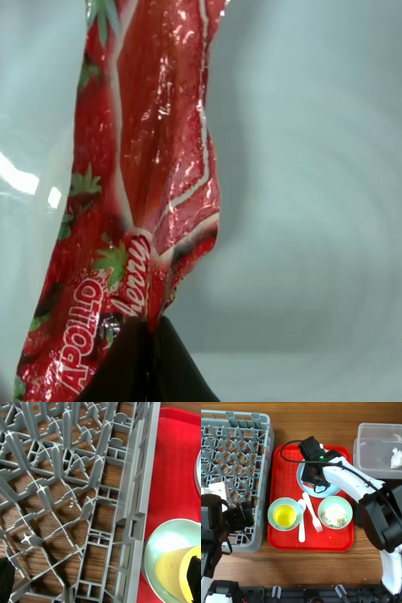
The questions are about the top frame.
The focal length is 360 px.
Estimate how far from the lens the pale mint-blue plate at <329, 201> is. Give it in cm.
Estimated at 8.9 cm.
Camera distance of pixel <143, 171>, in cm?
Estimated at 8.0 cm.
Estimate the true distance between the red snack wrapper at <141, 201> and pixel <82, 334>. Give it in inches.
Around 1.4 in, point to point.
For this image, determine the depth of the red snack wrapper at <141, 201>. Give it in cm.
8.1 cm or so.
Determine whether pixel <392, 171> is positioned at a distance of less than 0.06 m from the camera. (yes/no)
No
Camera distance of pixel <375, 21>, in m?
Its depth is about 0.084 m.
